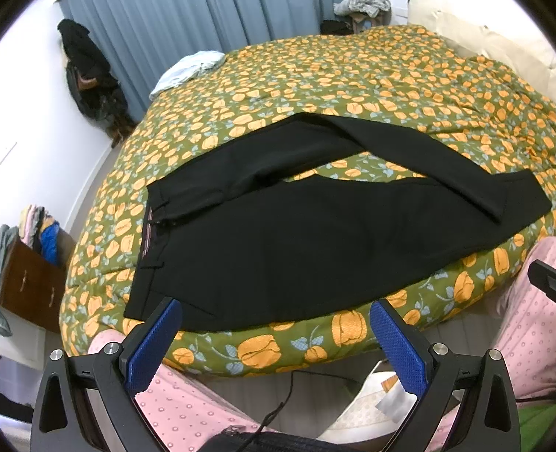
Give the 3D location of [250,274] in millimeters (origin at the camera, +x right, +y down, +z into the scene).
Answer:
(-38, 67, 309)

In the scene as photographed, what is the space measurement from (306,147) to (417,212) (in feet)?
0.85

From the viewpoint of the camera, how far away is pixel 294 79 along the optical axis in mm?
743

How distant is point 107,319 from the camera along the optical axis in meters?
0.27

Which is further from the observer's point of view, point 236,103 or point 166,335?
point 236,103

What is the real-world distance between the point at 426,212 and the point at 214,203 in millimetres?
364

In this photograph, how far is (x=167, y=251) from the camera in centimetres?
35.9

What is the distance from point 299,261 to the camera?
31.0 cm

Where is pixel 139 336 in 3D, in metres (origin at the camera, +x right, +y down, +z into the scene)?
(-0.053, 0.042, 0.067)

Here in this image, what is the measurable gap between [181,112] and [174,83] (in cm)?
57.3

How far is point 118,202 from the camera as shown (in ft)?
1.72

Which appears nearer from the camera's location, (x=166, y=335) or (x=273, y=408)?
(x=166, y=335)

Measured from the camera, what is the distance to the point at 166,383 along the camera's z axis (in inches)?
8.33

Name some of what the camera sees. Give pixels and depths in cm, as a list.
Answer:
- pants [314, 242]: 32.1 cm

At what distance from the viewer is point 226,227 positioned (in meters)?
0.36

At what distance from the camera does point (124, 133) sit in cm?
200.3

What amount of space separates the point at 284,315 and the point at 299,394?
0.55 meters

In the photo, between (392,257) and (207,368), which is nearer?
(207,368)
